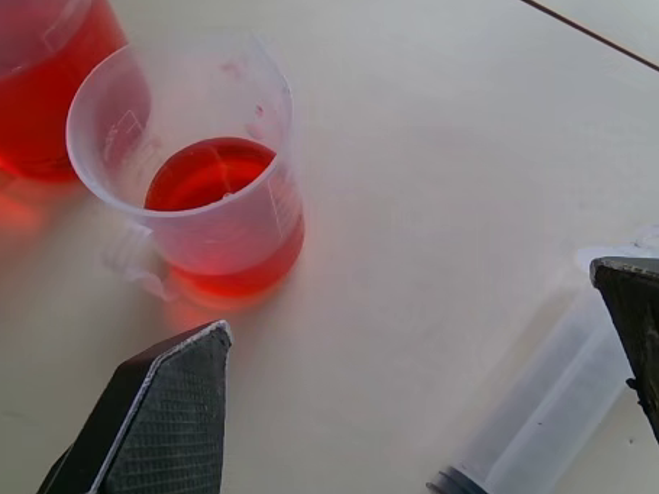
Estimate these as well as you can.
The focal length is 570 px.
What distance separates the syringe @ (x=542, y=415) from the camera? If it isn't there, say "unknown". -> Maybe 235 millimeters.
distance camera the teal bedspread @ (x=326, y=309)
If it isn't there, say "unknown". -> unknown
